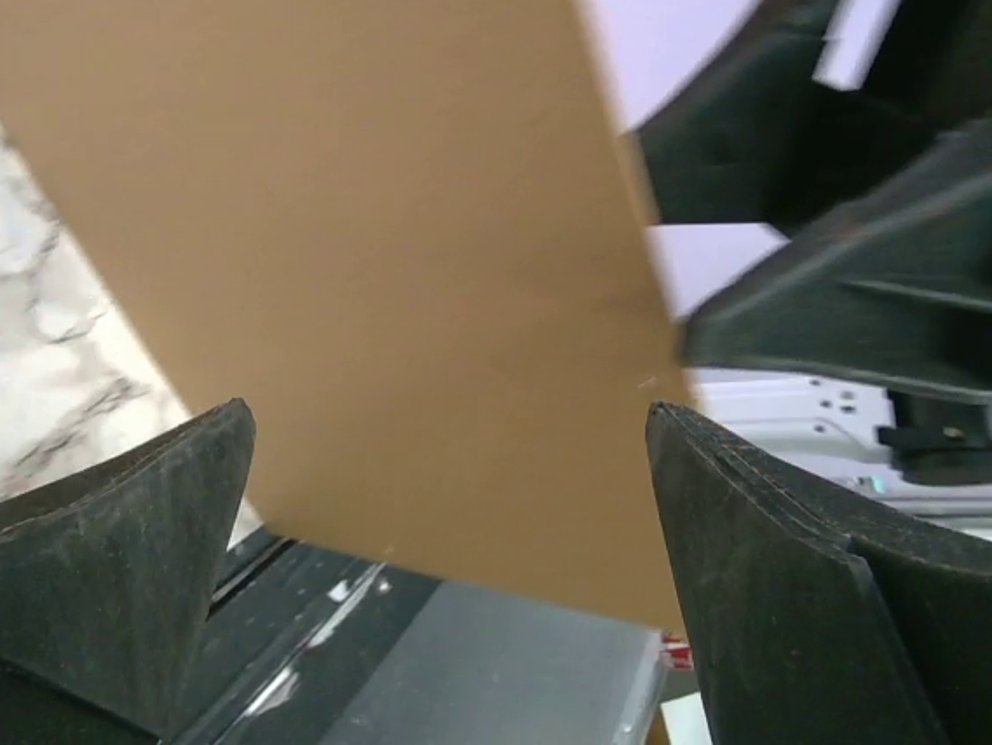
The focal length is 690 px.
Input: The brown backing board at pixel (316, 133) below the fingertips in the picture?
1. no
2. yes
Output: 1
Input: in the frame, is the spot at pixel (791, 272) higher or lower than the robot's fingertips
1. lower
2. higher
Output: 2
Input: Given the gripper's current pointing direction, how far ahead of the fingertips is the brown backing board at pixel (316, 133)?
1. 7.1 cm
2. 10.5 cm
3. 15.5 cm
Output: 2
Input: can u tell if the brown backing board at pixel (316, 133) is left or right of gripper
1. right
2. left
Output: 2
